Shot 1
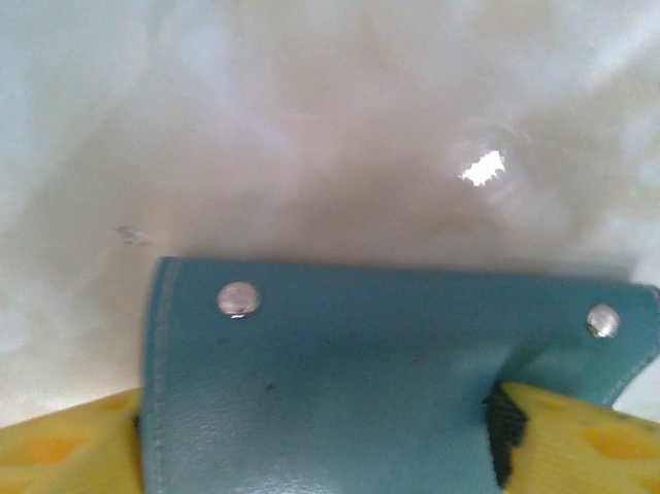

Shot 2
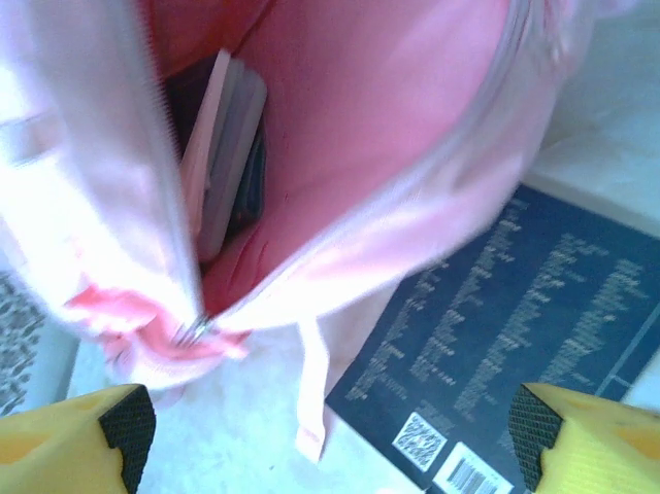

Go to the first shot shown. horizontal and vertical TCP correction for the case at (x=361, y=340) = Right: 5 mm / up: 23 mm.
